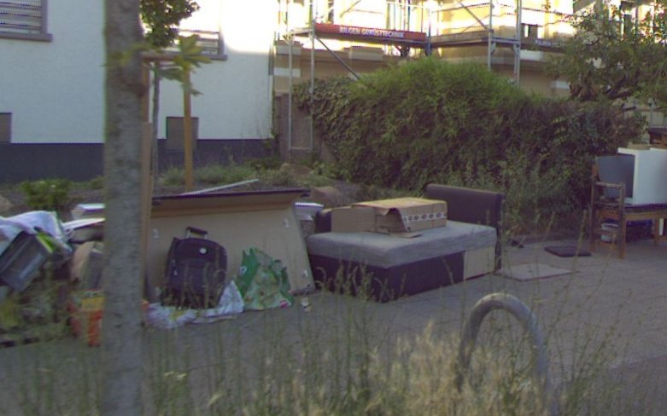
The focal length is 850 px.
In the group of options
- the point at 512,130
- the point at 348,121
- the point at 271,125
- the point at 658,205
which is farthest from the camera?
the point at 271,125

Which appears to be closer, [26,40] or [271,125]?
[26,40]

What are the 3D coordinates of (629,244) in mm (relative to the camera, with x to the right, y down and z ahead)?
(3209, 394, 8905)

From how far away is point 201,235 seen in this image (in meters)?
6.06

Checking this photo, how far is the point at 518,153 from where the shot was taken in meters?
10.2

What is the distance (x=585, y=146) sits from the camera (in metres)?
9.70

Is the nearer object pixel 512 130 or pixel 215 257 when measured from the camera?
pixel 215 257

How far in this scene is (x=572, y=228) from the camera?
9408 mm

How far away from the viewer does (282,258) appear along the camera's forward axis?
6307 mm

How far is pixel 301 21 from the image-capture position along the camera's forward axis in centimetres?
1583

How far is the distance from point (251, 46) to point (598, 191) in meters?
8.21

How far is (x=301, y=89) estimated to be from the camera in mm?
14624

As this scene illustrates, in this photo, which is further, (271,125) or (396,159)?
(271,125)

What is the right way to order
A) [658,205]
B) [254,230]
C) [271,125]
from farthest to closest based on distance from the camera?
[271,125]
[658,205]
[254,230]

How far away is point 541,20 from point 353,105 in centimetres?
608

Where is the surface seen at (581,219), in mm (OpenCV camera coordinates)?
(2888, 145, 9647)

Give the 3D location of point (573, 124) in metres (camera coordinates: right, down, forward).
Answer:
(2.73, -0.90, 9.36)

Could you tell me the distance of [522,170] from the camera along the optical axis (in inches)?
382

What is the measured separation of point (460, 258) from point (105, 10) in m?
7.52

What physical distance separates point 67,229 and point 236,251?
1.15 m

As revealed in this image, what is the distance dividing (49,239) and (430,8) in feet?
37.7

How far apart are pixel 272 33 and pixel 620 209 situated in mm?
8610

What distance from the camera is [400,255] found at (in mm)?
6414
